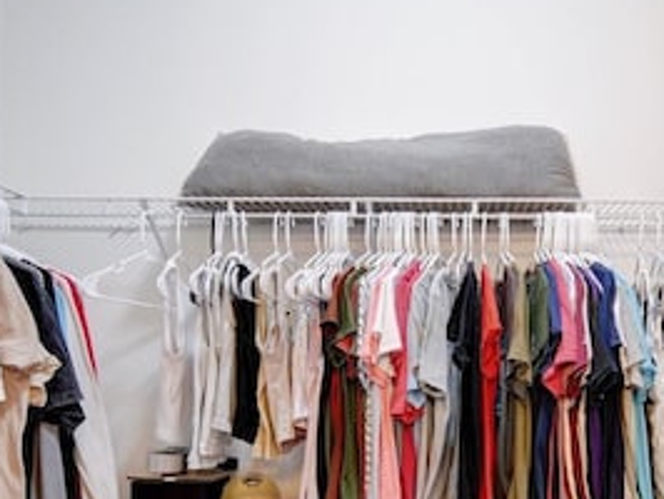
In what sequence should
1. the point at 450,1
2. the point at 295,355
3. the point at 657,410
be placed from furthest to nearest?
the point at 450,1 > the point at 295,355 > the point at 657,410

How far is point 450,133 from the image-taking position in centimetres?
191

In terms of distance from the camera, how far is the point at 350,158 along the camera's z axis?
71.5 inches

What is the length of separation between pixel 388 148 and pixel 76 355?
945mm

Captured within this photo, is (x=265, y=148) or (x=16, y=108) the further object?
(x=16, y=108)

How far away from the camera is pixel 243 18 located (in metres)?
2.25

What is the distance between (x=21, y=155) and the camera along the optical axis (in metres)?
2.29

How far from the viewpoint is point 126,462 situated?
6.78 feet

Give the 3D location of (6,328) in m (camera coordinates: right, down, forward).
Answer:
(-0.62, 0.18, 1.40)

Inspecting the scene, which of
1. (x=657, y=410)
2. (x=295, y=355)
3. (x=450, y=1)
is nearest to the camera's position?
(x=657, y=410)

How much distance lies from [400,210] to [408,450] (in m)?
0.69

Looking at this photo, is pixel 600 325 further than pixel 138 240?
No

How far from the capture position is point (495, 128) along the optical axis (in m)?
1.86

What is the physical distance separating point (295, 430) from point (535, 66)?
1.36 metres

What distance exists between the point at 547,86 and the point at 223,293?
1.20 m

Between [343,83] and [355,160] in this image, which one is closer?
[355,160]

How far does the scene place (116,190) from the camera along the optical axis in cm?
223

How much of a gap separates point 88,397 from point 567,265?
1.19 m

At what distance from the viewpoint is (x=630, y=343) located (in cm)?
137

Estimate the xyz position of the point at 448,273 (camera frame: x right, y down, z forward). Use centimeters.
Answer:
(31, 7, 160)

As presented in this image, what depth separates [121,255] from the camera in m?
2.22

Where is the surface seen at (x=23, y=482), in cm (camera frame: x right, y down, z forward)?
(-60, 49, 135)

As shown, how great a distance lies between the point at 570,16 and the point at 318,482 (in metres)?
1.64
